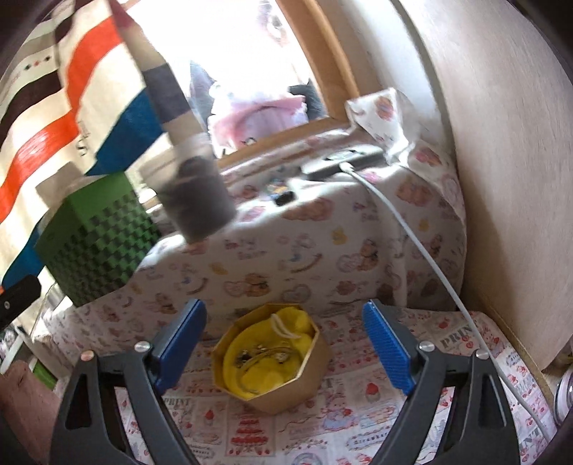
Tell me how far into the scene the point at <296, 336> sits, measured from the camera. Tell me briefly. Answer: Estimated at 19.0 centimetres.
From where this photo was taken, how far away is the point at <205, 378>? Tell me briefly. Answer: 22.8 centimetres or so.
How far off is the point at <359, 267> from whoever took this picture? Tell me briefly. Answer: 23.7 centimetres.
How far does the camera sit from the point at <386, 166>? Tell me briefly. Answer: Roughly 20.6 centimetres.
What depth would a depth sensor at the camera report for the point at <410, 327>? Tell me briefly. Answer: Close to 20.8 centimetres.
